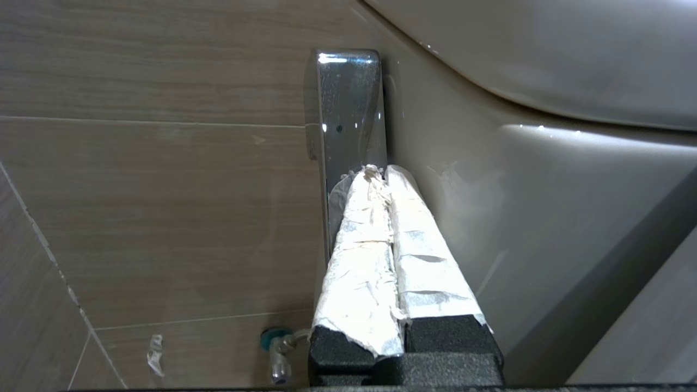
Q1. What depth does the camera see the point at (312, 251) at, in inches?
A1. Approximately 20.2 in.

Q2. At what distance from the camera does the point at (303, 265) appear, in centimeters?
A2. Its depth is about 53.2 cm.

